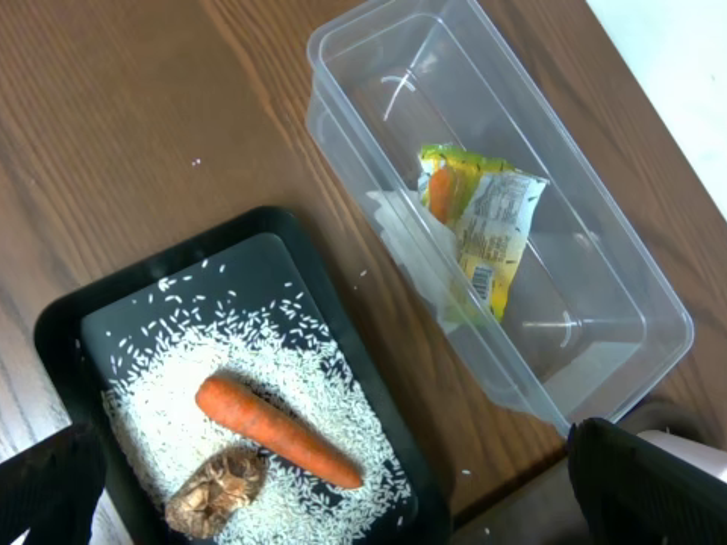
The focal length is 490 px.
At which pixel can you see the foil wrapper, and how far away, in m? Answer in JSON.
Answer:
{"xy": [486, 220], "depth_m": 0.393}

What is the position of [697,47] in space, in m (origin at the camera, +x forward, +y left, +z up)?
(0.452, -0.298, 0.202)

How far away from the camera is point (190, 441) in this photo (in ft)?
1.12

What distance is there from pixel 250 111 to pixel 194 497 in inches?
11.51

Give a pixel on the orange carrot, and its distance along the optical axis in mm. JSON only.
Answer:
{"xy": [274, 429], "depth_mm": 336}

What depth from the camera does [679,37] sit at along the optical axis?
0.46 meters

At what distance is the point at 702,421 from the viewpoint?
46.4 cm

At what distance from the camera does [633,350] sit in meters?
0.38

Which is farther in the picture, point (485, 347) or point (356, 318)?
point (356, 318)

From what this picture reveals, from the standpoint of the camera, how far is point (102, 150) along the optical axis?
1.182ft

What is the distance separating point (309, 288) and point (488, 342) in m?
0.14

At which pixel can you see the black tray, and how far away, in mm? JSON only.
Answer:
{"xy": [78, 309], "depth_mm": 324}

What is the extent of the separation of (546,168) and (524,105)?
51 mm

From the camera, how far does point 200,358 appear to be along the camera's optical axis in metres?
0.35

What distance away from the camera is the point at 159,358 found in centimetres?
34.4

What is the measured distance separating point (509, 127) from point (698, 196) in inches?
10.12

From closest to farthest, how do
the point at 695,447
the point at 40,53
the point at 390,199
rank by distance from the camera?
the point at 390,199
the point at 40,53
the point at 695,447

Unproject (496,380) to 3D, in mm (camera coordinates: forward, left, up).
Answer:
(372, -98, -81)

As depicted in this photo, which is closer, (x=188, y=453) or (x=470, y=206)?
(x=188, y=453)

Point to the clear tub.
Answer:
(638, 303)

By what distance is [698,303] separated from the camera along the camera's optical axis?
48.5 cm
